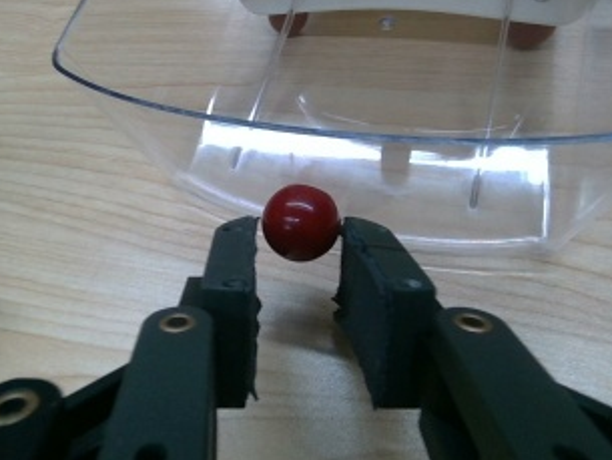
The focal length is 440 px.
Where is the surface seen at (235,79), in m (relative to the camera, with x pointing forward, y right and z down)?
(0.180, -0.030, -0.063)

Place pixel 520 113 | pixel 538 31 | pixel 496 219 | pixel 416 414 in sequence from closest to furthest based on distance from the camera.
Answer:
pixel 416 414
pixel 496 219
pixel 520 113
pixel 538 31

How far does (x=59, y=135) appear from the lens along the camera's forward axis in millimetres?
173

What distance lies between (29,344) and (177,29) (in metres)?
0.16

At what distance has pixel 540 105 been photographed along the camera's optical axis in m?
0.15

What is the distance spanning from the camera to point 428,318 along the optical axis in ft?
0.23

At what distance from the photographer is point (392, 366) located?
0.07 meters

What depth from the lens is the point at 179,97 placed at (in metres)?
0.18

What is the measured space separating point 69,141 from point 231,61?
7.7 cm

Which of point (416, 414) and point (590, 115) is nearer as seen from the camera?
point (416, 414)

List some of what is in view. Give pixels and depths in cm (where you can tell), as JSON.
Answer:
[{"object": "small red ball", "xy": [299, 221], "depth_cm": 8.4}, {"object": "clear plastic drawer", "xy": [141, 97]}]

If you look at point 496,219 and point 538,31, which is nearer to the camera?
point 496,219

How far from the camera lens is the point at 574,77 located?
0.16 meters

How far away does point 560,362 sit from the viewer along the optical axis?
105 mm

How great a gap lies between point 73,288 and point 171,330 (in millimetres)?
86

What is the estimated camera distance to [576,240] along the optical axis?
123 millimetres

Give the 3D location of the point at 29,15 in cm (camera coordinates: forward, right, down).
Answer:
(23.9, -16.3, -12.7)

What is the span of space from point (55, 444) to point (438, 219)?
10.9 centimetres
